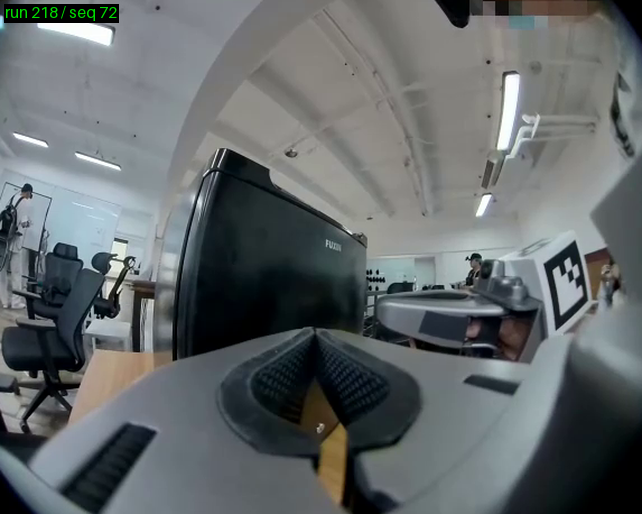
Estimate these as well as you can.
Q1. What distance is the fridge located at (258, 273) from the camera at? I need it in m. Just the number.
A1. 0.18

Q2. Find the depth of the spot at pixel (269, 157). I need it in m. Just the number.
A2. 3.40

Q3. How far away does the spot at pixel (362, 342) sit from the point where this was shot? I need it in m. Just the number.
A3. 0.10

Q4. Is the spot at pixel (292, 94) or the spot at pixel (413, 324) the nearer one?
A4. spot at pixel (413, 324)

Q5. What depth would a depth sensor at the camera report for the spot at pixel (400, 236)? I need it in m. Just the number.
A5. 5.64

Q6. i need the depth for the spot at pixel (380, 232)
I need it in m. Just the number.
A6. 6.04

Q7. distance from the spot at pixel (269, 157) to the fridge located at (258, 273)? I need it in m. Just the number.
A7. 4.10

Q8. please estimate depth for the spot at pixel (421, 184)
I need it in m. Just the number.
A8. 3.49

